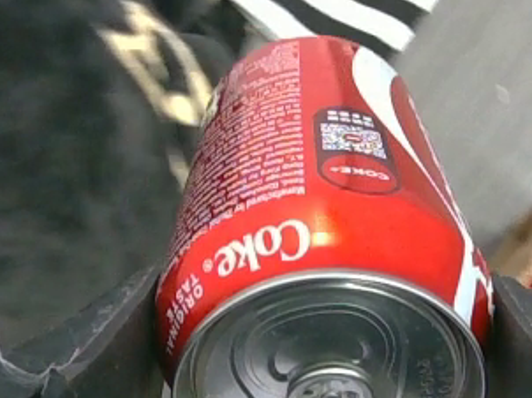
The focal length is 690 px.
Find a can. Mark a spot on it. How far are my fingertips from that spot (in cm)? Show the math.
Where the fingertips would meet: pixel (320, 285), depth ≈ 14.9 cm
Can: pixel (323, 231), depth ≈ 11.2 cm
Forward = object depth - fingertip depth = 11.2 - 14.9 = -3.7 cm
Right of the fingertips ≈ 0.1 cm
Down from the fingertips ≈ -1.3 cm
Total distance = √(forward² + right² + down²) = √((-3.7)² + 0.1² + (-1.3)²) = 3.9 cm
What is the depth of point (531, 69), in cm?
50.9
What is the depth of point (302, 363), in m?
0.118
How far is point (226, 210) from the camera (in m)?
0.121
